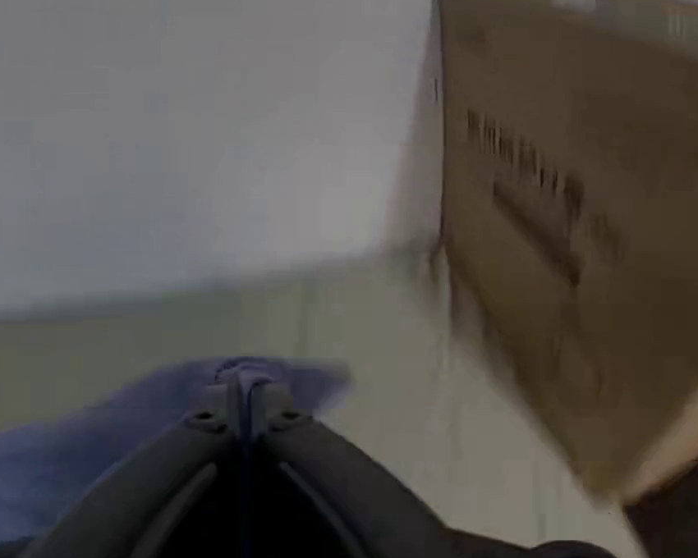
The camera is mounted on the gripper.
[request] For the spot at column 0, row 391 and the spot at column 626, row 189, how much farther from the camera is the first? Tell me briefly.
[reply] The spot at column 0, row 391 is 0.216 m farther back.
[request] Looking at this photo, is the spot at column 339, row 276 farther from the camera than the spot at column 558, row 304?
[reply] Yes.
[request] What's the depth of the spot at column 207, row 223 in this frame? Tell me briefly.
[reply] 0.780 m or so.
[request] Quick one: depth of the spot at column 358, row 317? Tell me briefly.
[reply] I'd say 0.738 m.
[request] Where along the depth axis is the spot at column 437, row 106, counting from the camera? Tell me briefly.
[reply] Looks like 0.756 m.
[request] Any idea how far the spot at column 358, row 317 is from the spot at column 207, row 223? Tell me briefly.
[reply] It's about 0.307 m.
